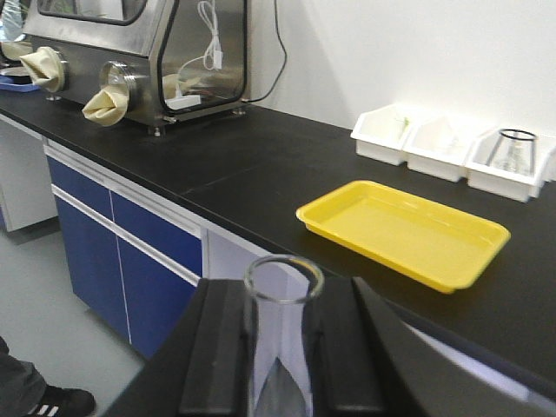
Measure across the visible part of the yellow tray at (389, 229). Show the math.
Physical size ≈ 34.2 cm
Edges: (309, 202), (487, 263)
Apparent size = sqrt((487 - 309)^2 + (263 - 202)^2) = 188 px
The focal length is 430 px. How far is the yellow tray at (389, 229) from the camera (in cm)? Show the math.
Distance from the camera = focal length * physical size / apparent size = 430 * 34.2 / 188 = 78.2 cm
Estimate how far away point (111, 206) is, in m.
1.204
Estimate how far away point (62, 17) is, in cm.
140.8
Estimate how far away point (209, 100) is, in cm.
151.2
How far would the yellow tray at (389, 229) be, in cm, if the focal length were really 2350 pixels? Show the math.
Distance from the camera = focal length * physical size / apparent size = 2350 * 34.2 / 188 = 427.5 cm
